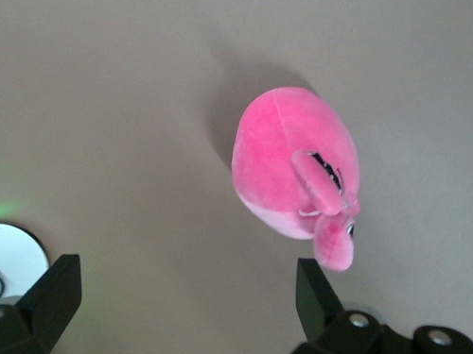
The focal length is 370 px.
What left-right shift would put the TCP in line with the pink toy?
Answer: That's 3.5 in right.
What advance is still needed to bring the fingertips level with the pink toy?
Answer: Around 7.2 in to go.
